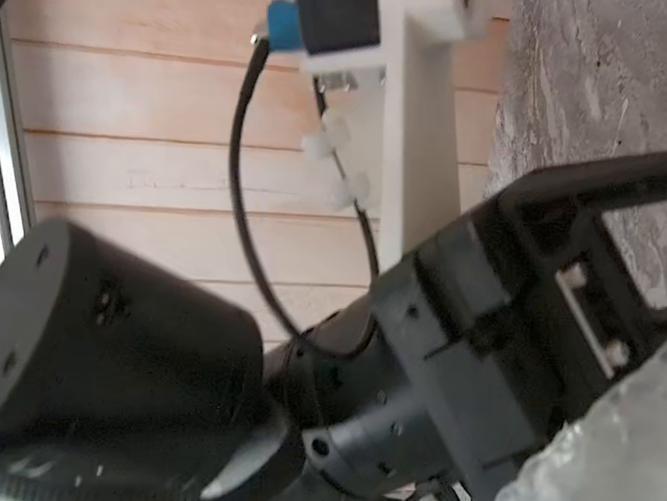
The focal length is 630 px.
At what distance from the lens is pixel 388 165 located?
0.158 metres

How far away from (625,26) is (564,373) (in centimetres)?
25.2

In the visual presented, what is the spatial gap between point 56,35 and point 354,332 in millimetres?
532

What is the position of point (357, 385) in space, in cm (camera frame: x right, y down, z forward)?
(0.7, 3.2, 16.3)

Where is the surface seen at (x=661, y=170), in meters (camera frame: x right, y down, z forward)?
(0.069, -0.016, 0.122)

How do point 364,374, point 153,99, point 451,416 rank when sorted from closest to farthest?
point 451,416 → point 364,374 → point 153,99

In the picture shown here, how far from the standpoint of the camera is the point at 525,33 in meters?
0.469

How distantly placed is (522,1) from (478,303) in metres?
0.415

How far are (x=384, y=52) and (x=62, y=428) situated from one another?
0.360 ft

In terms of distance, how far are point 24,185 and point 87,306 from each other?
56.1 cm

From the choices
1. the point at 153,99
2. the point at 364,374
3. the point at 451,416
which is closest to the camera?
the point at 451,416

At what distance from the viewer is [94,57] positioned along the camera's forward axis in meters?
0.610

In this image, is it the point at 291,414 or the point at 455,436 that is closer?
the point at 455,436

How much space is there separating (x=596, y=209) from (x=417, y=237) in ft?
0.149

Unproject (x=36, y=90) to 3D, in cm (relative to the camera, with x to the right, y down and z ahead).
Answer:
(-25.6, -13.2, 62.4)

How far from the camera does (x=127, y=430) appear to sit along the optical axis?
0.155m

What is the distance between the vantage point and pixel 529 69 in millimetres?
462

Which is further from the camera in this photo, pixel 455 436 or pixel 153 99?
pixel 153 99

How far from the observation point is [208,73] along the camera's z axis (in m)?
0.617

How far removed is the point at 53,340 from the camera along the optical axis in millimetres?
141

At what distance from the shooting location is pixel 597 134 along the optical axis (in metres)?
0.340

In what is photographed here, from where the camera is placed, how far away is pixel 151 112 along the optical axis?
634 mm
